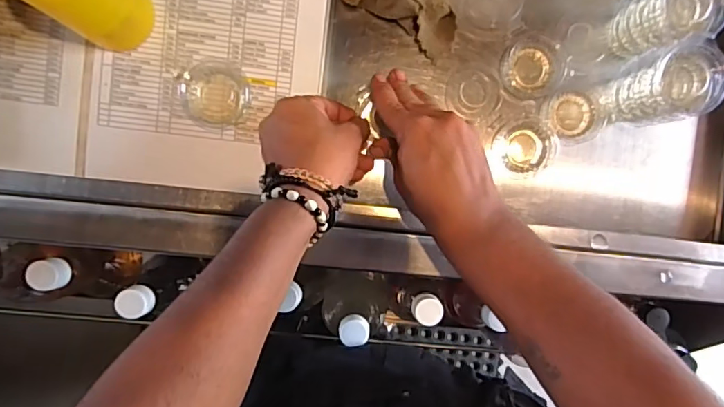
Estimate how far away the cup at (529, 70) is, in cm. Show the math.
Endpoints: (500, 66), (566, 66)
Real size ≈ 6.4 cm
Apparent size = 566 - 500 = 66 px
Focal length ≈ 510 px
Depth = focal length · real size / apparent size = 510 · 6.4 / 66 = 49.5 cm
